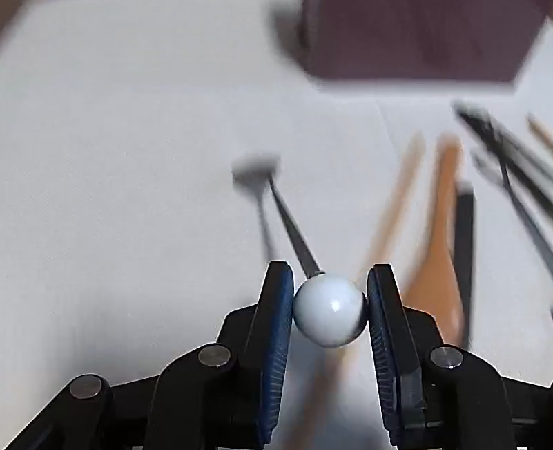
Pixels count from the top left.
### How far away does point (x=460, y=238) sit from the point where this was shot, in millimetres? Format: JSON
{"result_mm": 205}

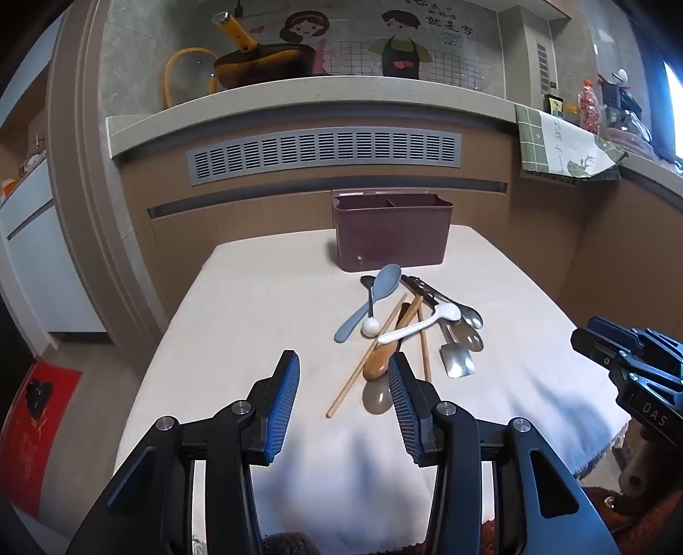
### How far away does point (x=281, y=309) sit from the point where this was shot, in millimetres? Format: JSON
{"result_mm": 344}

